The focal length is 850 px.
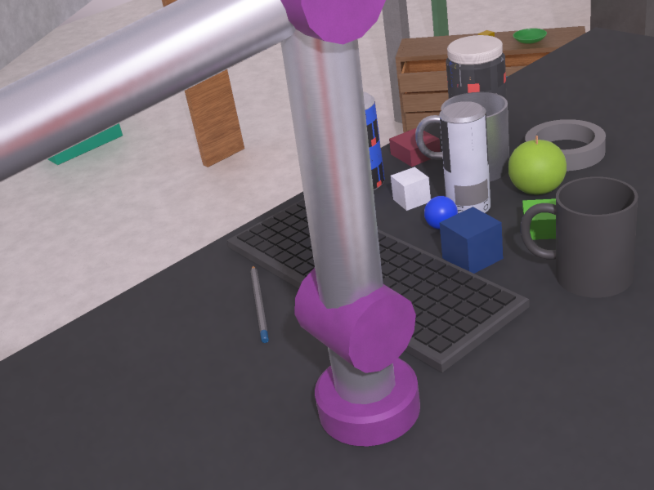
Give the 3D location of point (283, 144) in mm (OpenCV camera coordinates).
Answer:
(-176, -403, 3436)

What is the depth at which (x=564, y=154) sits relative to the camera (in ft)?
3.555

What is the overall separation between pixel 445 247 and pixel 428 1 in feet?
13.173

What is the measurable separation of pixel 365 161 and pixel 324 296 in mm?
125

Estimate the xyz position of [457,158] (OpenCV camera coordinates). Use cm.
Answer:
(15.1, -10.1, 98.7)

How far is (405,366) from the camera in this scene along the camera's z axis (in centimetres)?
77.4

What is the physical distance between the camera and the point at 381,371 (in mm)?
728

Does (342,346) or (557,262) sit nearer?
(342,346)

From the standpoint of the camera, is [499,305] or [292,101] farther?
[499,305]

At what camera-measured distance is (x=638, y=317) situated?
837mm

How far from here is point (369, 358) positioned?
2.280 feet

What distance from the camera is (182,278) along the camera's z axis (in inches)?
39.97

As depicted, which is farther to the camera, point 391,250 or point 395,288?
point 391,250

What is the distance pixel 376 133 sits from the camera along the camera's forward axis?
1.090 m

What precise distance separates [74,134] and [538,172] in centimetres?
61.8

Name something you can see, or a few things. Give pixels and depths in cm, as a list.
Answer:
- cube (472, 240): 91.4 cm
- block (410, 189): 105.8 cm

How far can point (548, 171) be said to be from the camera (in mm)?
1017

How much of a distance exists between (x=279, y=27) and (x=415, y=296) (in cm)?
40.3
